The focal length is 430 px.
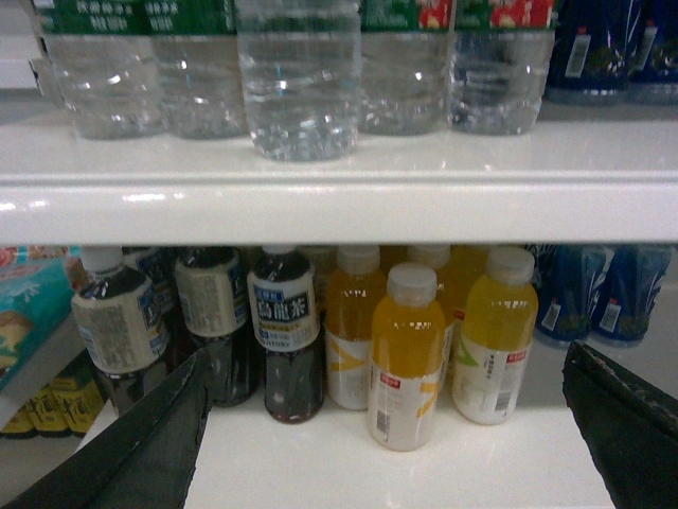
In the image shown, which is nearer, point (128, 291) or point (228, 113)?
point (228, 113)

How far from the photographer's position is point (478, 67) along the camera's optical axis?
0.269 m

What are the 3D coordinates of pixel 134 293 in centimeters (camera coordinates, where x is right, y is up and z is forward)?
(-17.4, -2.5, 34.5)

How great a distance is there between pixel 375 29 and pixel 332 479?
361 mm

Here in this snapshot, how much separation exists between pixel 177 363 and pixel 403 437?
22.9 cm

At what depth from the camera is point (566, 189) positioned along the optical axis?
20.9 cm

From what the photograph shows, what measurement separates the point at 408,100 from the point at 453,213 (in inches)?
3.95

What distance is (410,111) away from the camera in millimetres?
276

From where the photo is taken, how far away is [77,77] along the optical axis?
25.8cm

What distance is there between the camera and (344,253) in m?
0.380

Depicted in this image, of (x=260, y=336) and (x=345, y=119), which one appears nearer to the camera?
(x=345, y=119)

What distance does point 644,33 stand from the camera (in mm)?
402

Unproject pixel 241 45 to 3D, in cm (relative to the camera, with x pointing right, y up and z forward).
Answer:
(-5.3, 11.1, 21.4)

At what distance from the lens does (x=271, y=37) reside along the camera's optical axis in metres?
0.201

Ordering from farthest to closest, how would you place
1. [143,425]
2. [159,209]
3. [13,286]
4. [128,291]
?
[13,286]
[128,291]
[159,209]
[143,425]

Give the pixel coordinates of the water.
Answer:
(300,90)

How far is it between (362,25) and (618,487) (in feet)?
0.839

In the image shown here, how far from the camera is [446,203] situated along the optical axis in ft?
0.695
